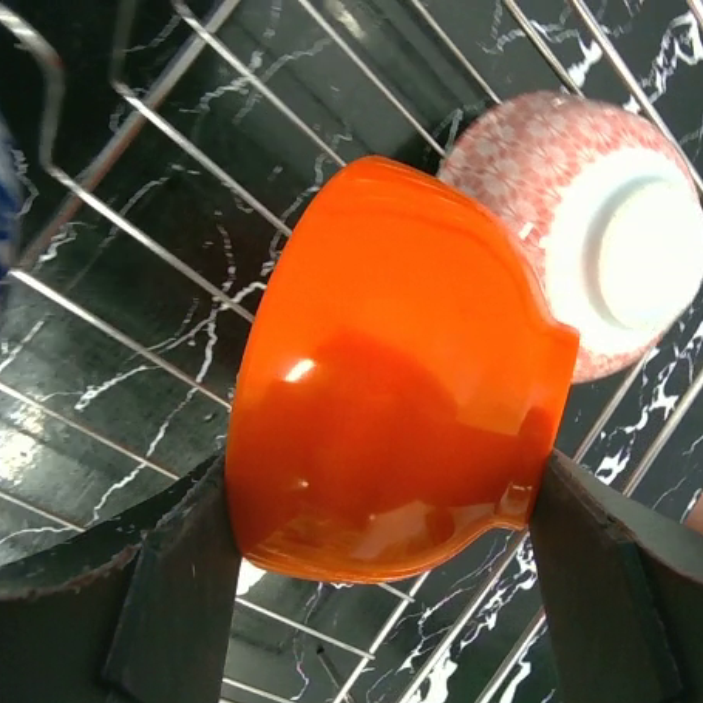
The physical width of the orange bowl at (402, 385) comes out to 6 cm.
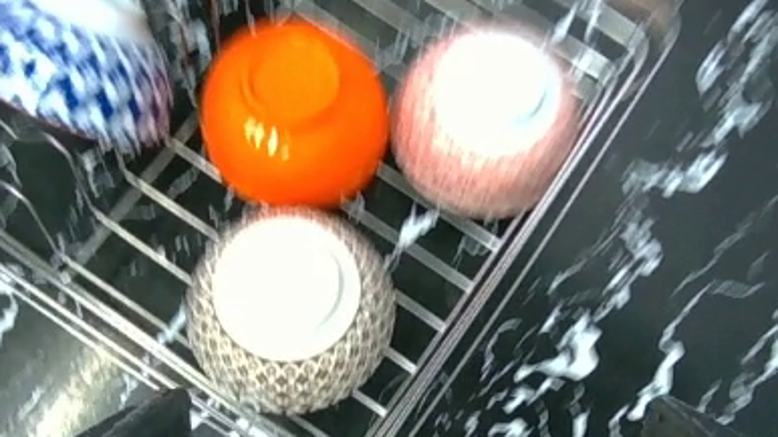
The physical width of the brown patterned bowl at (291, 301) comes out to 11 cm.
